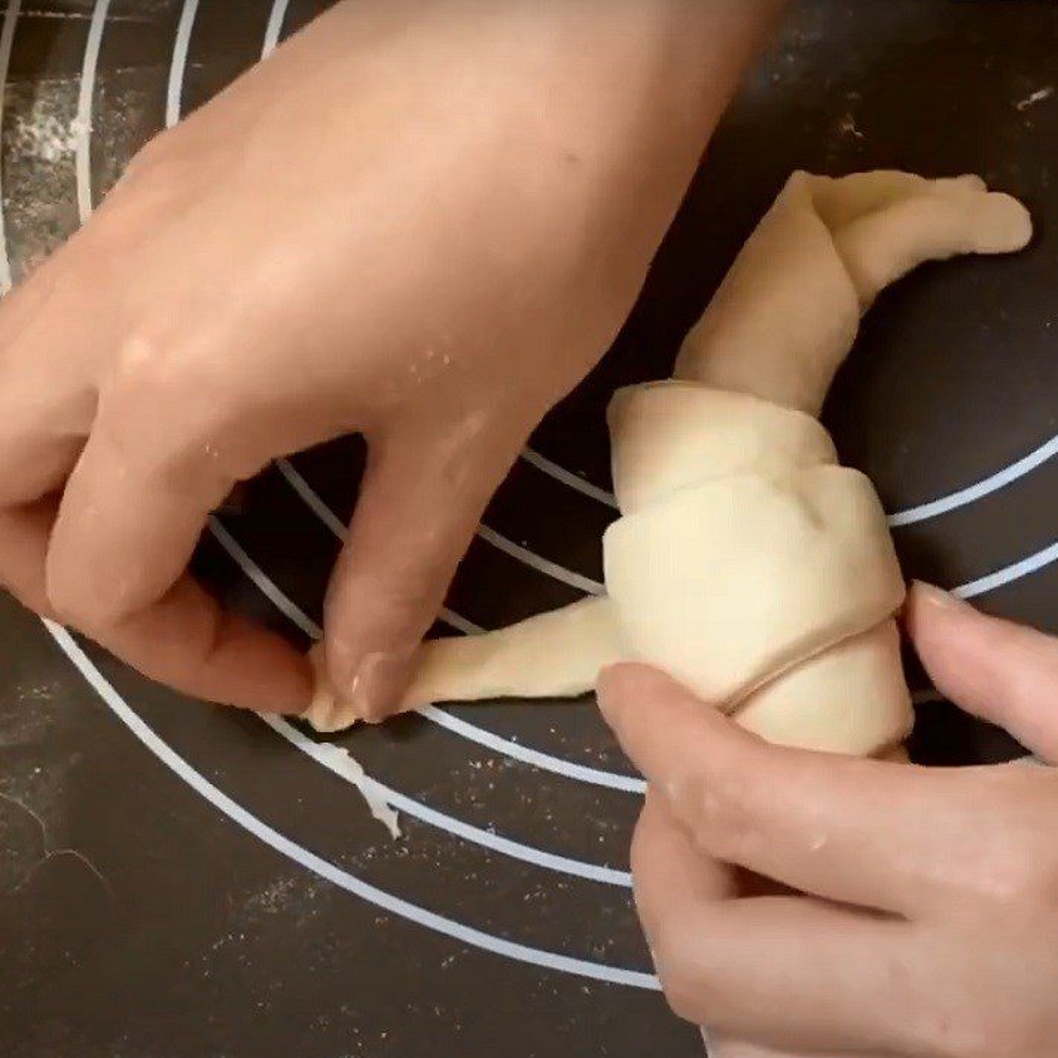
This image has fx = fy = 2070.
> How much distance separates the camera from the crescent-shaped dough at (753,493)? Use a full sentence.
Measured from the camera, the crescent-shaped dough at (753,493) is 37.4 centimetres away.
